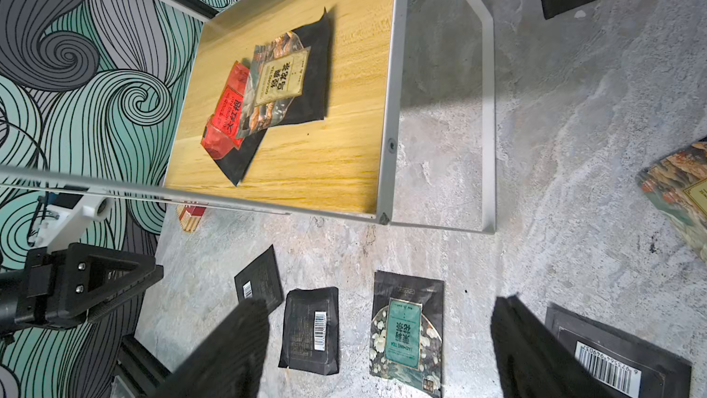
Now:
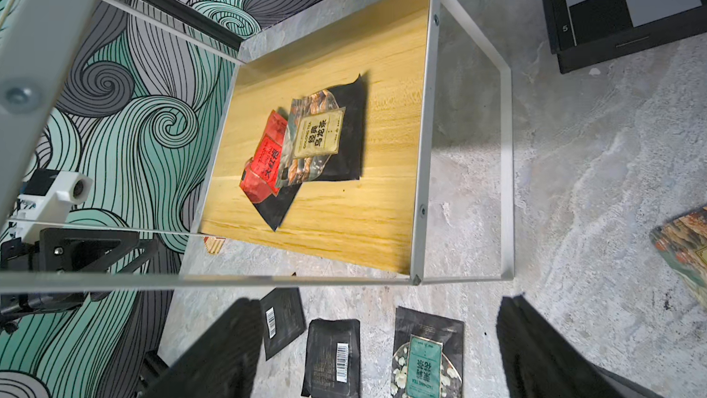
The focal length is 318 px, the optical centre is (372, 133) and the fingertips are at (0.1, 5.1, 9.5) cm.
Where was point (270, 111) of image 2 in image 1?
[233, 62]
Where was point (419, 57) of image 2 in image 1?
out of view
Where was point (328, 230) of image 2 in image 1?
[292, 177]
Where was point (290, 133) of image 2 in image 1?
[252, 81]
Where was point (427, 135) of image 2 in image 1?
[397, 64]
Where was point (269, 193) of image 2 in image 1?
[231, 147]
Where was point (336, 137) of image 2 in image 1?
[300, 78]
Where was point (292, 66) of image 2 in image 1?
[257, 14]
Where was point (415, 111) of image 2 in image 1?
[384, 39]
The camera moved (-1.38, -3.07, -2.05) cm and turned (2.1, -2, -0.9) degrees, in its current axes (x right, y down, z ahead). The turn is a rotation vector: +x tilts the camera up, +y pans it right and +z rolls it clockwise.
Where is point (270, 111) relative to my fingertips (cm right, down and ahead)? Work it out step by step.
Match in image 1: (233, 62)
Lens distortion: small, but non-square pixels can throw off triangulation
Depth by eye ~ 31.8 cm
Right of the camera = (x - centre x) * depth / focal length = (270 - 372) * 31.8 / 318 = -10.2 cm
Down from the camera = (y - centre y) * depth / focal length = (111 - 133) * 31.8 / 318 = -2.2 cm
Offset = (right, down, depth) - fingertips = (-10.2, -2.2, 31.8) - (0.1, 5.1, 9.5) = (-10.3, -7.3, 22.3) cm
Is that point where the fingertips would close? no
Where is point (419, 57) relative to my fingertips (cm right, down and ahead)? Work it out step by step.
Match in image 1: out of view, so can't triangulate
Depth by eye ~ 21.6 cm
Right of the camera ~ 3.2 cm
Down from the camera ~ -4.8 cm
Offset = (right, down, depth) - fingertips = (3.2, -4.8, 21.6) - (0.1, 5.1, 9.5) = (3.1, -9.9, 12.1) cm
Is that point where the fingertips would close? no
